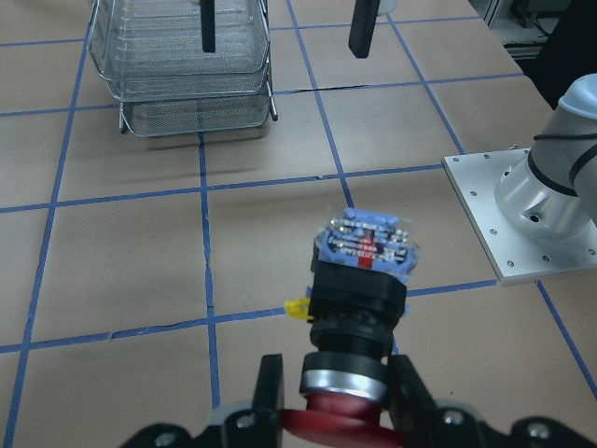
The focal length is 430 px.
camera-to-point (514, 410) distance (centimeters) ... 54.5
point (260, 416) depth estimate (centimeters) ... 11.5
point (103, 191) range from camera (centimeters) ... 71.6
